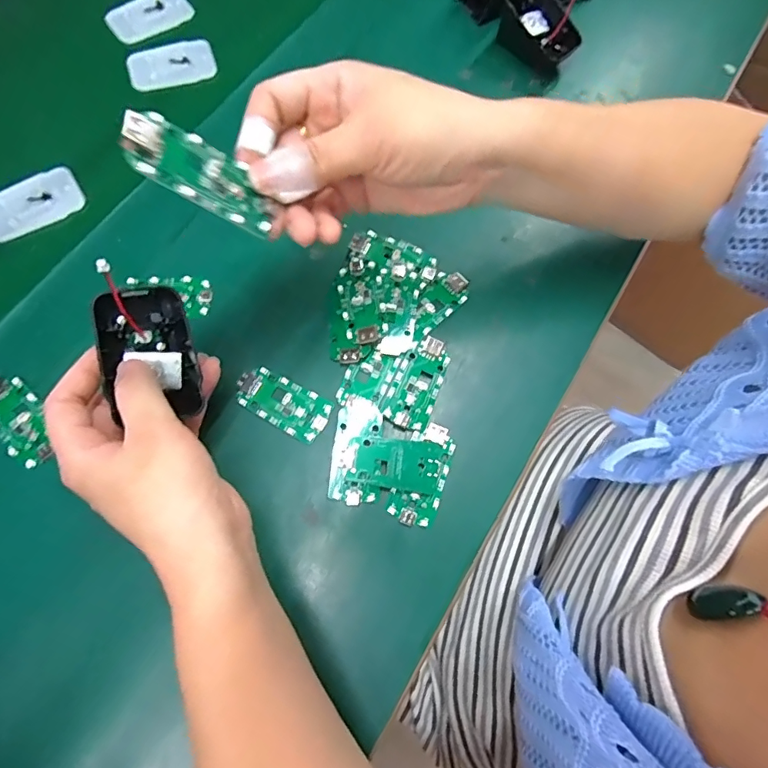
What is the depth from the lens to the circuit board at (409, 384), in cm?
32.2
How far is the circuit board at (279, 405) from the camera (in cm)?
31.5
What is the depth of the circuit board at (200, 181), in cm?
19.6
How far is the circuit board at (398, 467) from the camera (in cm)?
30.2
